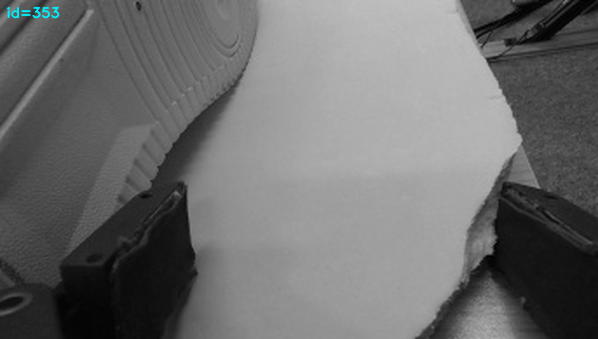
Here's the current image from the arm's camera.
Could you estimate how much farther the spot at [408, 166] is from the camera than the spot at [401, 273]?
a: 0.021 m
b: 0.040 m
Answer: a: 0.021 m
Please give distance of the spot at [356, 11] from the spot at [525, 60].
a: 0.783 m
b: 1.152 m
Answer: b: 1.152 m
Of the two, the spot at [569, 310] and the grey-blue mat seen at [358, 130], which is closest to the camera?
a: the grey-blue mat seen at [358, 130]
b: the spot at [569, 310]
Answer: b: the spot at [569, 310]
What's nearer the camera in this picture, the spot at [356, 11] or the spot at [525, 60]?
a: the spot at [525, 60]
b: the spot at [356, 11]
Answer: b: the spot at [356, 11]
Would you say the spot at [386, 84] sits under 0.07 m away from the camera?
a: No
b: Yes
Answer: a: No
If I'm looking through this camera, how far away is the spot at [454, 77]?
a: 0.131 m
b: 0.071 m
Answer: a: 0.131 m
